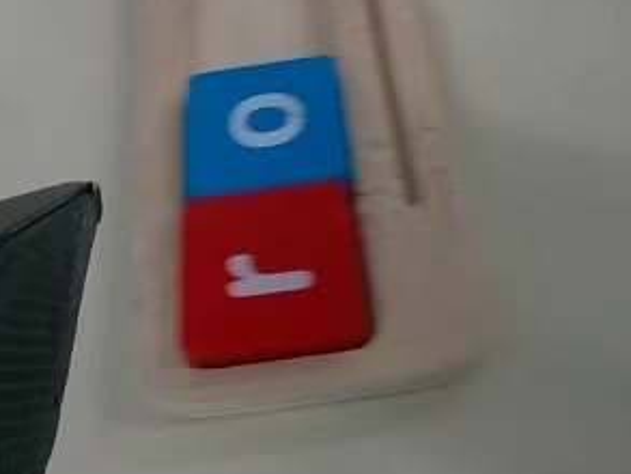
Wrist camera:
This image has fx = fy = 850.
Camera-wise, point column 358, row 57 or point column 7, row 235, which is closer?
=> point column 7, row 235
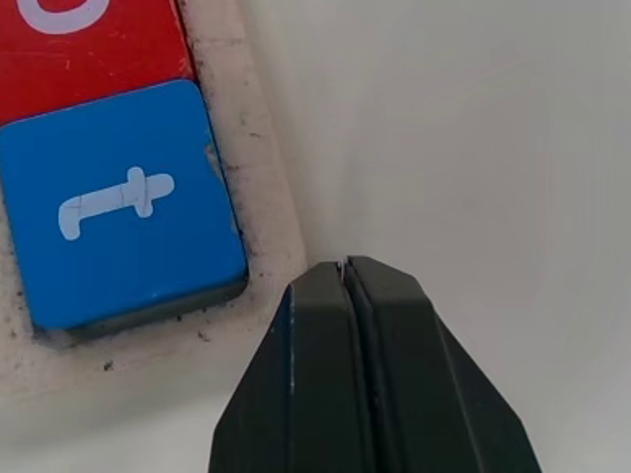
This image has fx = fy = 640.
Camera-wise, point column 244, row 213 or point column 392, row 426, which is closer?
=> point column 392, row 426
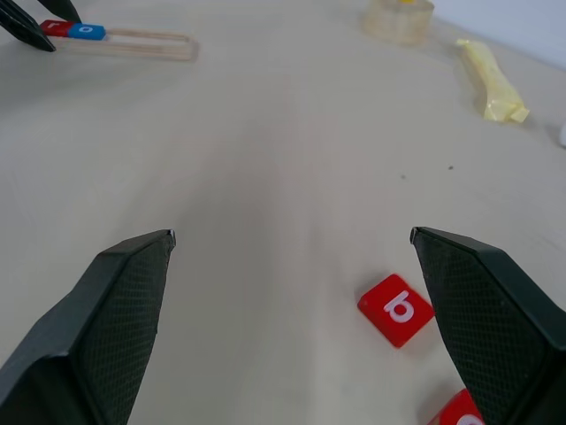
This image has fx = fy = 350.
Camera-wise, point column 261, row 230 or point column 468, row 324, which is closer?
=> point column 468, row 324
